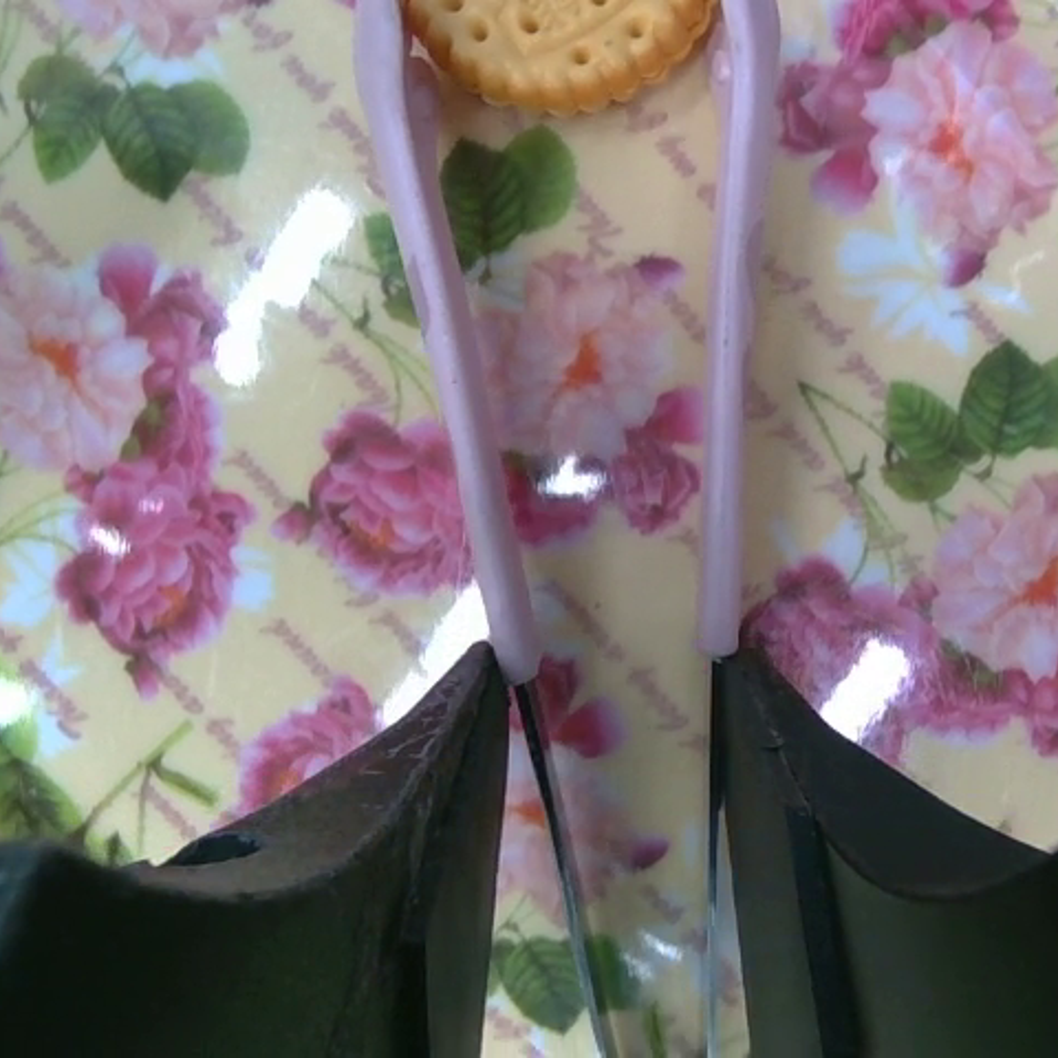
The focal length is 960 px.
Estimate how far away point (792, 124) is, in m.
0.14
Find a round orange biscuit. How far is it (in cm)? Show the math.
Location: (556, 56)
Edge pixels: (433, 57), (684, 57)
Size in pixels = 684 - 433 = 251 px
True size: about 3.7 cm
Distance from the camera = focal length * true size / size in pixels = 960 * 3.7 / 251 = 14.2 cm
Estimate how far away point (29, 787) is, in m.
0.16
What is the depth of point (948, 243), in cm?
14.7
